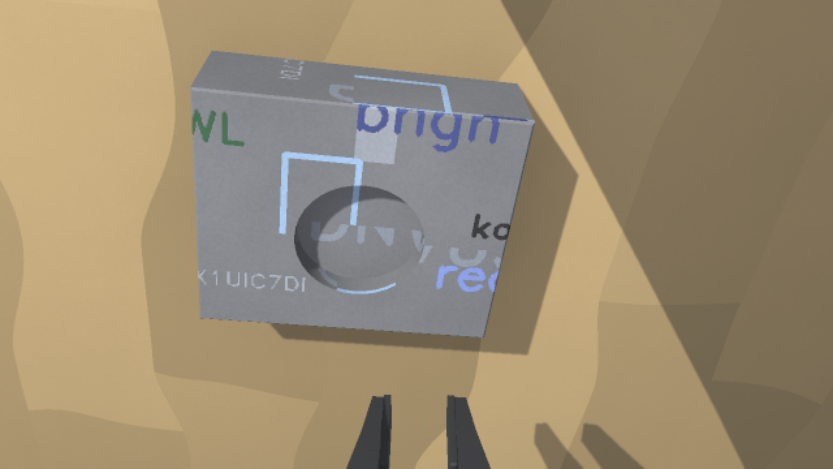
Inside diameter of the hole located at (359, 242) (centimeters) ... 2.9
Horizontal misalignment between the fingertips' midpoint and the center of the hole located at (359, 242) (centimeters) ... 1.6
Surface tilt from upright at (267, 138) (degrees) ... 90
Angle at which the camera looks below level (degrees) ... 57
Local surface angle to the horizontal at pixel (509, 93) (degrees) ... 90
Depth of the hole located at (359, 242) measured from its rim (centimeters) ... 0.6
